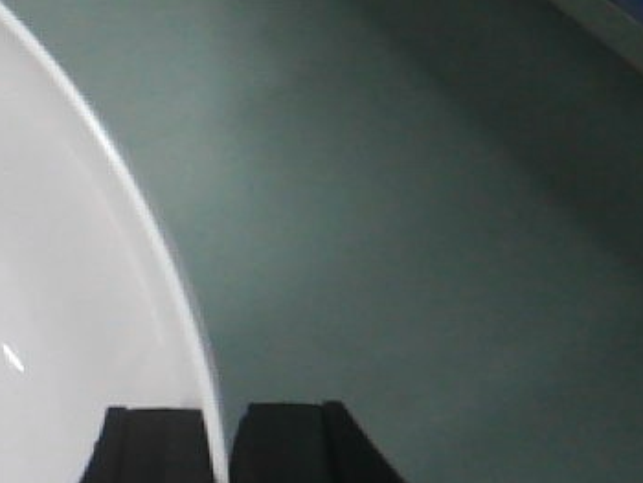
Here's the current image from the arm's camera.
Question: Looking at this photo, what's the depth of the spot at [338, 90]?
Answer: approx. 156.2cm

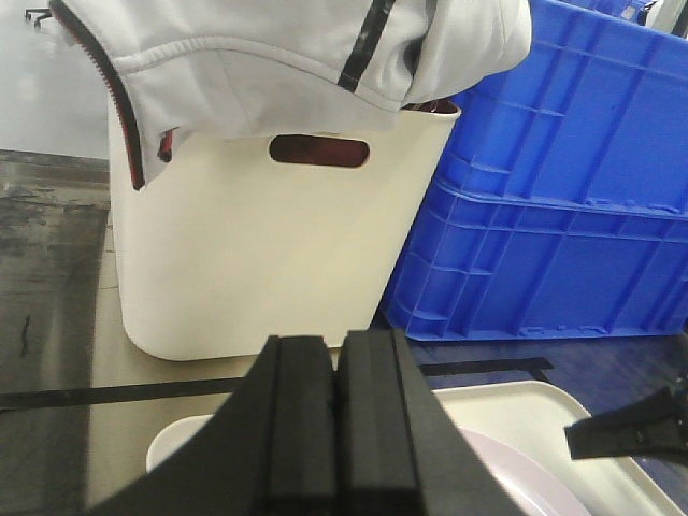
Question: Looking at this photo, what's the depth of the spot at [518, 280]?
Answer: approx. 53.5cm

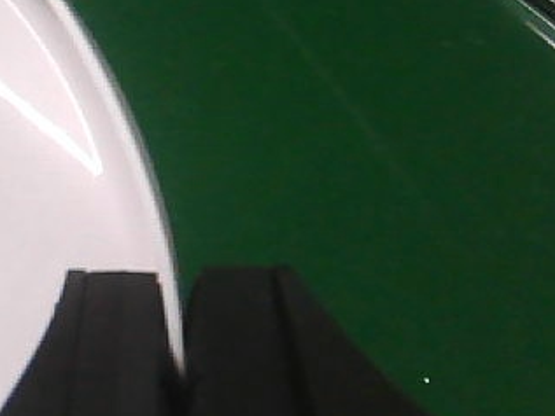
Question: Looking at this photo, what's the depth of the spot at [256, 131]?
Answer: approx. 46.0cm

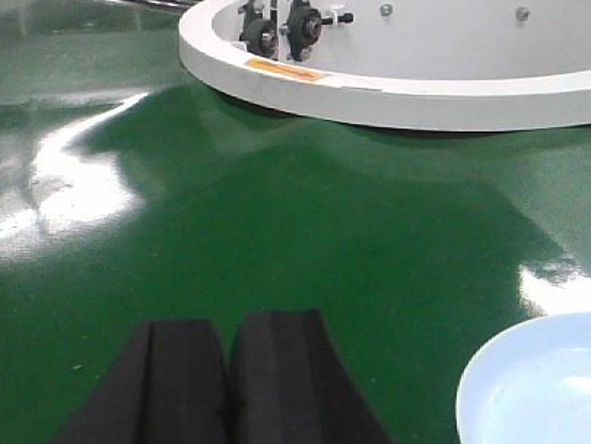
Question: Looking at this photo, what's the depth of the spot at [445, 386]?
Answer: approx. 34.9cm

